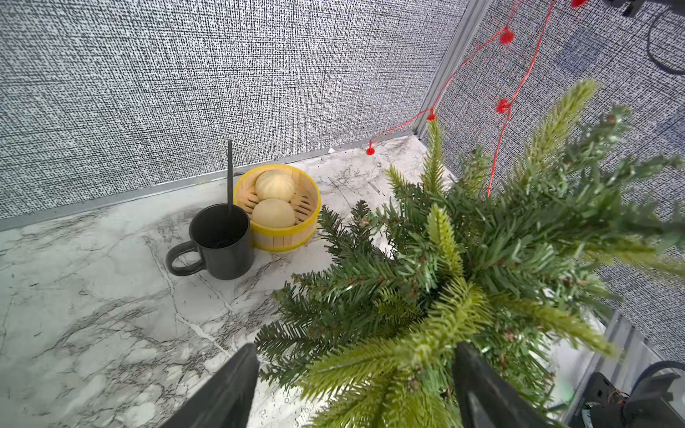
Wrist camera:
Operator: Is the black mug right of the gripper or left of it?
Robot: Left
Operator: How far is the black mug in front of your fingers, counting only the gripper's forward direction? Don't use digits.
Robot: Twenty-eight centimetres
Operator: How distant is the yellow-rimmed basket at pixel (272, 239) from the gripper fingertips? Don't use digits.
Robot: Thirty-five centimetres
